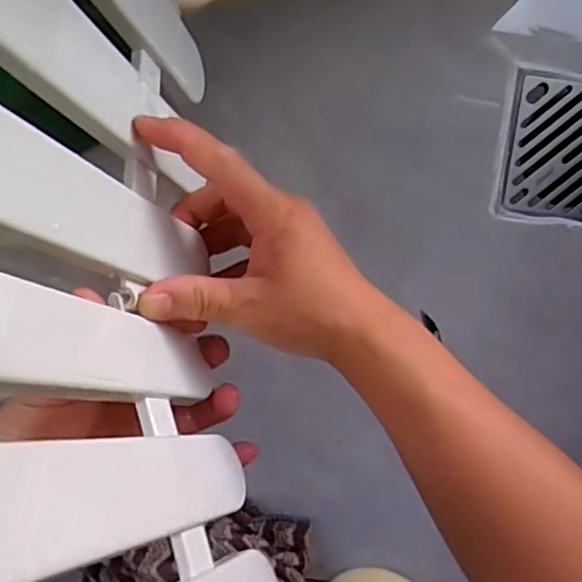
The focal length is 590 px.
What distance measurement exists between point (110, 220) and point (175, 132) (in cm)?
4.8

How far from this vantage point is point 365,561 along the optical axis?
1.468 feet

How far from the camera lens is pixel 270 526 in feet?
1.44

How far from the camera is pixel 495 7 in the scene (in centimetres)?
40.2

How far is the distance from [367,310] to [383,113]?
0.21 metres

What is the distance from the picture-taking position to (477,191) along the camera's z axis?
1.362 ft

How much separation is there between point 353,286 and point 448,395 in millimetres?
65

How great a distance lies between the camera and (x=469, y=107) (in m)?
0.41

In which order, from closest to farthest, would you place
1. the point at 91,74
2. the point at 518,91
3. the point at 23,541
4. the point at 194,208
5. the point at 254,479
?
1. the point at 23,541
2. the point at 91,74
3. the point at 194,208
4. the point at 518,91
5. the point at 254,479

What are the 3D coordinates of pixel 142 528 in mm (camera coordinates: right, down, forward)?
(-51, 81, 204)

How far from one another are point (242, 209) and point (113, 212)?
0.06 meters

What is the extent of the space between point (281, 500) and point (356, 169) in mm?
254

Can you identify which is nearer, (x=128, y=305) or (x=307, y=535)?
(x=128, y=305)

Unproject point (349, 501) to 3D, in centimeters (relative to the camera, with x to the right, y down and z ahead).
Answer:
(4.4, 15.7, 43.9)

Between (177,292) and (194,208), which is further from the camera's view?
(194,208)

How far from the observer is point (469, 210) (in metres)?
0.42

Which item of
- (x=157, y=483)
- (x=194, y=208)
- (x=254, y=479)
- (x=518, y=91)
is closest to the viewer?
(x=157, y=483)

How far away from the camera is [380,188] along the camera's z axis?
0.43m

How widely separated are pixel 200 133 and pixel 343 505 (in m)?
0.30

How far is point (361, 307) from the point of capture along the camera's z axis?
0.885 ft

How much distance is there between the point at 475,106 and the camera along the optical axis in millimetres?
409

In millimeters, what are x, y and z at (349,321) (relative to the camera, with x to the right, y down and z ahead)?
(26, 14, 268)

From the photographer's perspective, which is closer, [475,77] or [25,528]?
[25,528]
